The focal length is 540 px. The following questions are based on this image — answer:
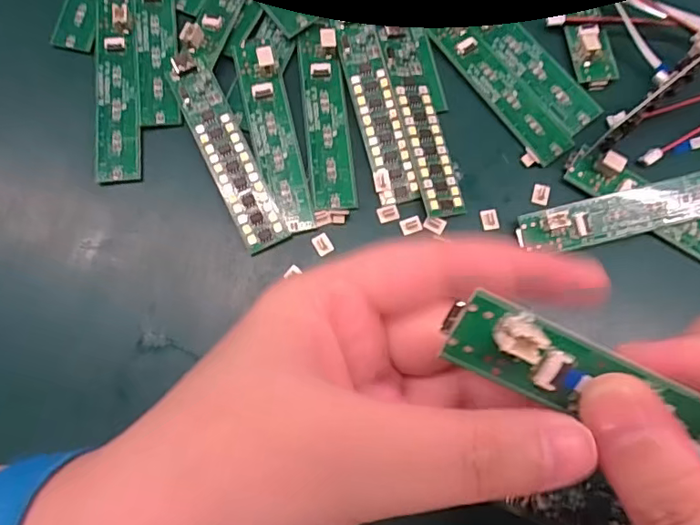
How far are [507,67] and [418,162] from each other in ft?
0.198

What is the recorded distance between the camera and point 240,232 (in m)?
0.206

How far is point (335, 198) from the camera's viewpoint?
0.690 feet

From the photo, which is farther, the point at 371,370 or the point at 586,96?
the point at 586,96

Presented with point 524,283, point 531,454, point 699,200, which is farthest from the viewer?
point 699,200

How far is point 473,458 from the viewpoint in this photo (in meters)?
0.102

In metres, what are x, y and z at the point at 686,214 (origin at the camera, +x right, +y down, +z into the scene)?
(0.131, -0.019, 0.208)

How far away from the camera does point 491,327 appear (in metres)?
0.114

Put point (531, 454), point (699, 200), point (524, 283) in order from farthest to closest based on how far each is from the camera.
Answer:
point (699, 200) > point (524, 283) > point (531, 454)

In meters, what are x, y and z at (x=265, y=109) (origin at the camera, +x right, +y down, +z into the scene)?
(-0.034, -0.062, 0.216)

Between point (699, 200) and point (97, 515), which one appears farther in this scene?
point (699, 200)

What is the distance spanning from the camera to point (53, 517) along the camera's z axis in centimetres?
11.3

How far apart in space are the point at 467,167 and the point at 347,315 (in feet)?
0.371

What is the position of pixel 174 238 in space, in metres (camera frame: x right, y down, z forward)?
(-0.068, -0.009, 0.207)

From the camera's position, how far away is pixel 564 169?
0.710 feet

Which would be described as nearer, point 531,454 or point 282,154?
point 531,454

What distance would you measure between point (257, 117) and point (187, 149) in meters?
0.032

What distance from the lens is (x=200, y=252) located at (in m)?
0.206

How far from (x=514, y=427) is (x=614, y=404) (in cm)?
2.2

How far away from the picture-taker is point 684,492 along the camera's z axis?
0.337ft

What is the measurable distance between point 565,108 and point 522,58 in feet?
0.093

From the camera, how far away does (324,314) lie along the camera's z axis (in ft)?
0.418

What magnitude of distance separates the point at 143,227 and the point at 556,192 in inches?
6.45
